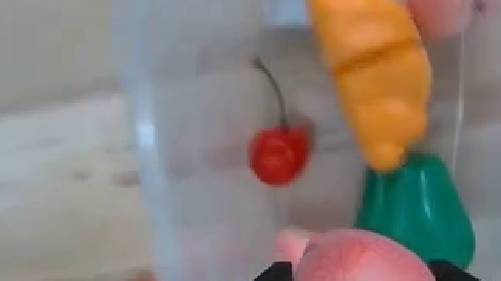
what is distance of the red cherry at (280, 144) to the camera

Its depth is about 20 cm.

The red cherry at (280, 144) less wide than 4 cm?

yes

